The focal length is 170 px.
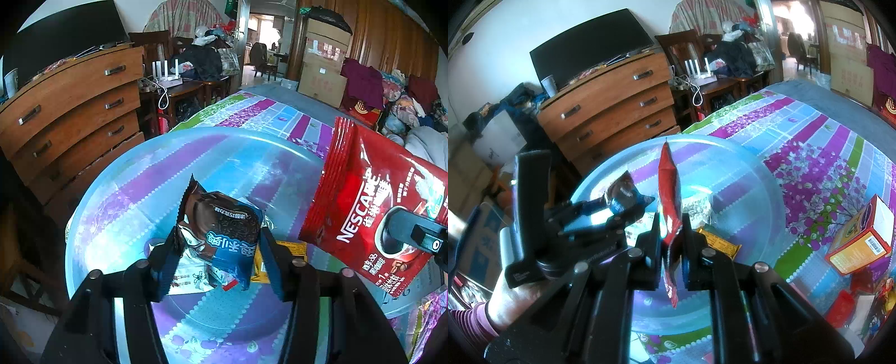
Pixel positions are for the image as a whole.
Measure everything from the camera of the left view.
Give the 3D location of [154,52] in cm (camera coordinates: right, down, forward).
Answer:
(-58.1, -113.6, 103.5)

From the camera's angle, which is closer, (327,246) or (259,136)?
(327,246)

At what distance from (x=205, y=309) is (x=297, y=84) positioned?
1.94 meters

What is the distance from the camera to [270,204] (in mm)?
321

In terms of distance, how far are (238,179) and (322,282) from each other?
0.30 meters

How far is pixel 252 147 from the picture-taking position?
0.28 meters

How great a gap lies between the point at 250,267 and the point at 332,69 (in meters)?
1.76

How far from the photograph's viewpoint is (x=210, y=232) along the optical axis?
0.325 feet

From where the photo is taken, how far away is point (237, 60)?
1574 millimetres

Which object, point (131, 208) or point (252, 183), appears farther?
point (252, 183)

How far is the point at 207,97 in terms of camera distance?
1.39 metres

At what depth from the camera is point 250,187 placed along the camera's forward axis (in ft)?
1.14

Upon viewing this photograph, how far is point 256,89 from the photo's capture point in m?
0.87

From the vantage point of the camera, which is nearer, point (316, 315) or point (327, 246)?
point (316, 315)

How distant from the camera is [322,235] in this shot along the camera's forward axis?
109 mm

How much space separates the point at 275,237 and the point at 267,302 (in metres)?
0.11

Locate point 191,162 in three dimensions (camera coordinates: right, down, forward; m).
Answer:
(-0.071, -0.054, 0.372)
